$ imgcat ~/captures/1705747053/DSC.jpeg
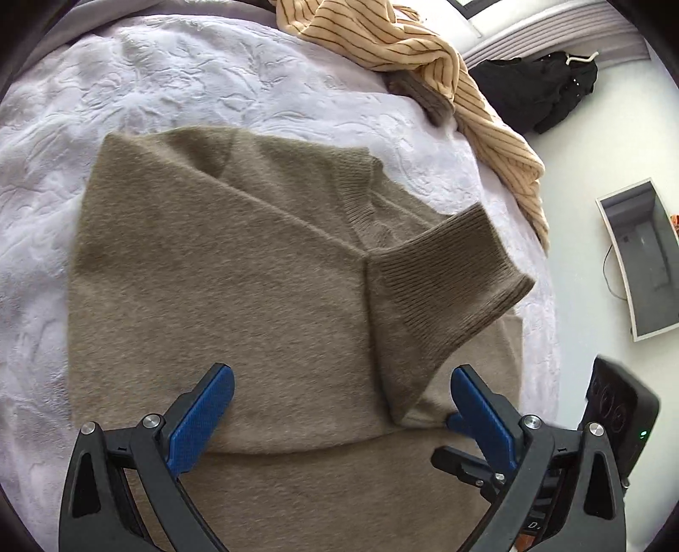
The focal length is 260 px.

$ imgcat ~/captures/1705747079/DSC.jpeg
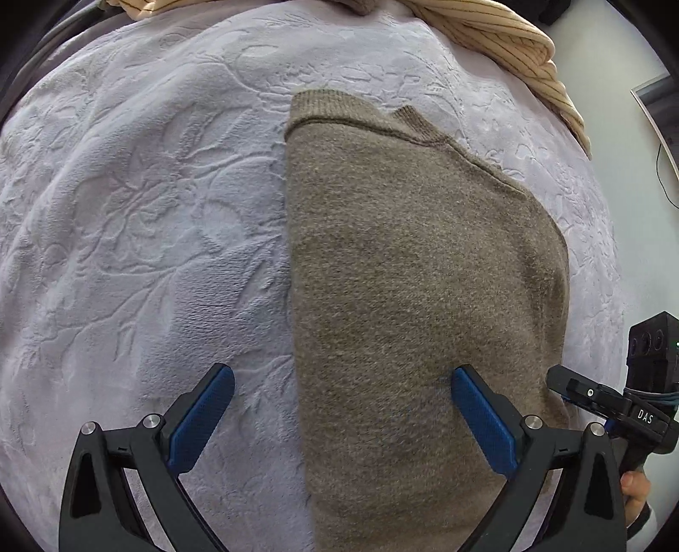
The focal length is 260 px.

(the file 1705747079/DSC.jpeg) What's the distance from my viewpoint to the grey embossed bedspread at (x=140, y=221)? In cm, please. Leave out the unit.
11.5
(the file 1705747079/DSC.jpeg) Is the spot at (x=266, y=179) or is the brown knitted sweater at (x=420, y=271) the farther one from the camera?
spot at (x=266, y=179)
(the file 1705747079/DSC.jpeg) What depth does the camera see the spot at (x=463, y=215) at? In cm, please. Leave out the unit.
13.6
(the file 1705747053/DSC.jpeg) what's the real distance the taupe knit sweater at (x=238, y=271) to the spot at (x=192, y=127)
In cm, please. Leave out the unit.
10.5
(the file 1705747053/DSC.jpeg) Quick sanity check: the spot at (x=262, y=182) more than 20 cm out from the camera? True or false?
False
